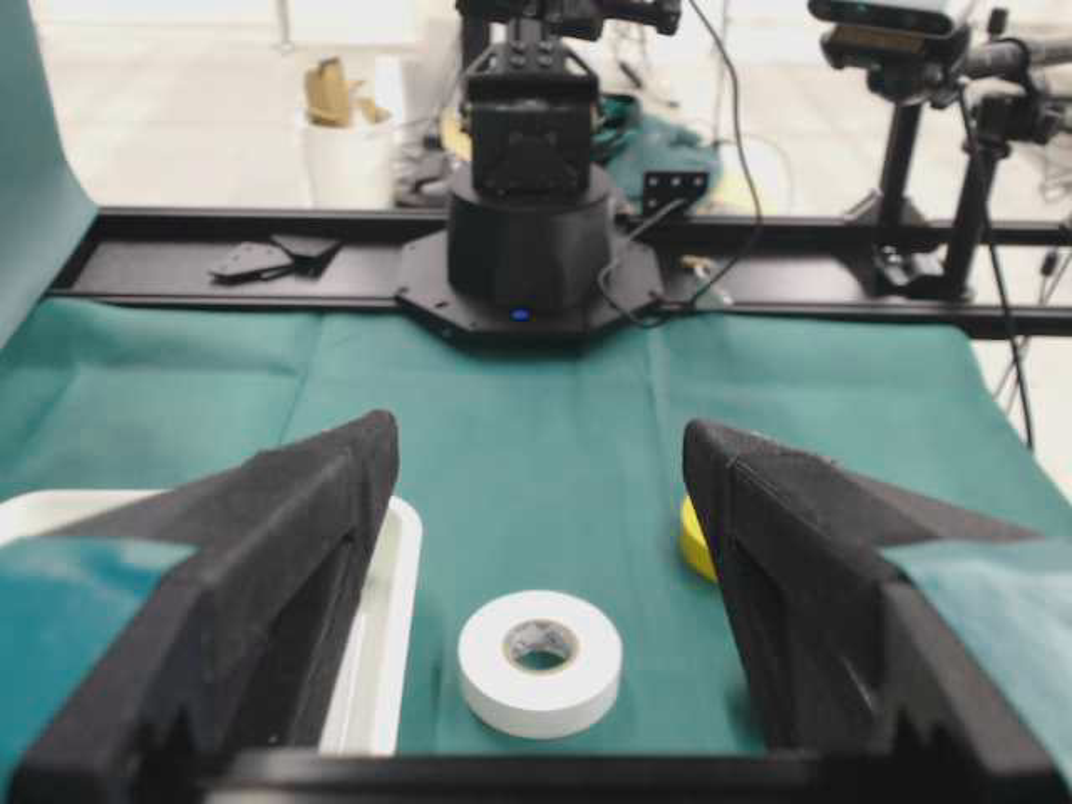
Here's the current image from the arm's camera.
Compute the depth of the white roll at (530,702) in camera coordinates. 47.2 cm
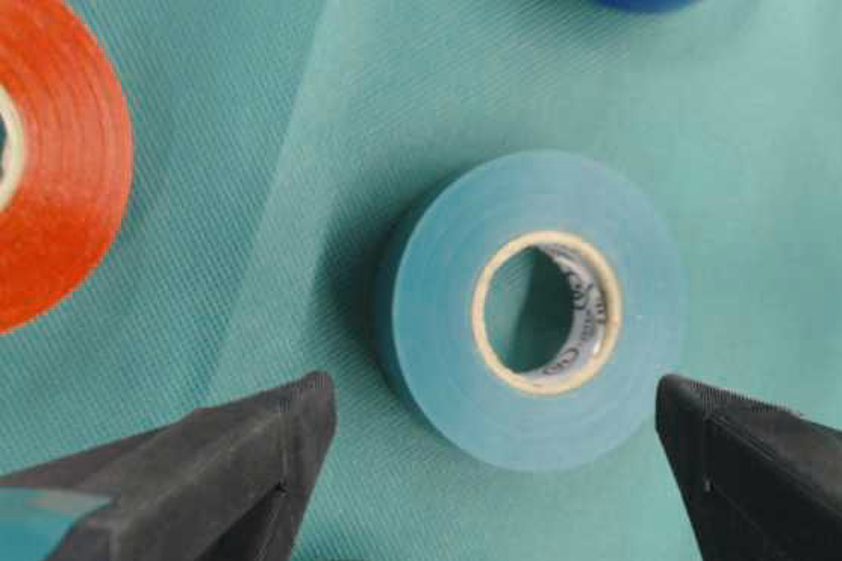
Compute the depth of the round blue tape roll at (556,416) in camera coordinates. 22.1 cm
